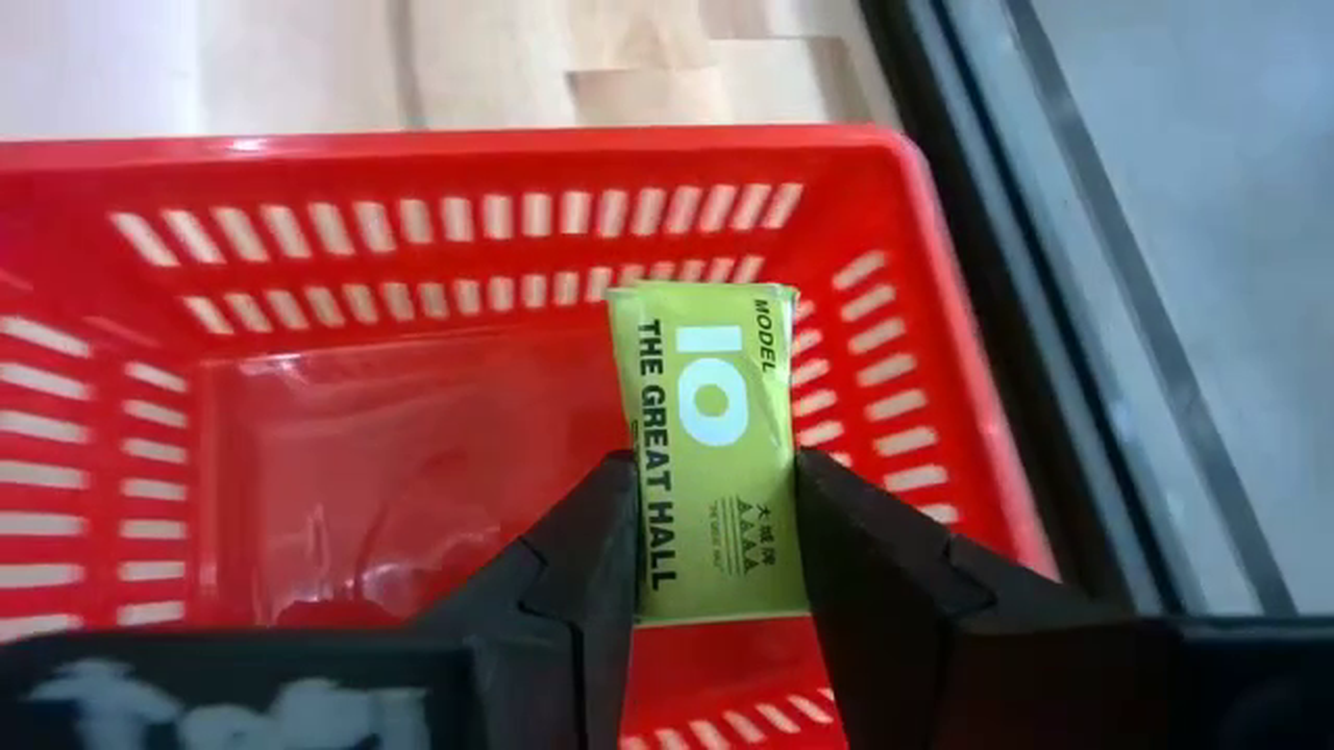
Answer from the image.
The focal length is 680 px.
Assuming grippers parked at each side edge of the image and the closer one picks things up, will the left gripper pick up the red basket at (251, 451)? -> yes
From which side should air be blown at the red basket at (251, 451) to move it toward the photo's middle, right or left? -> left
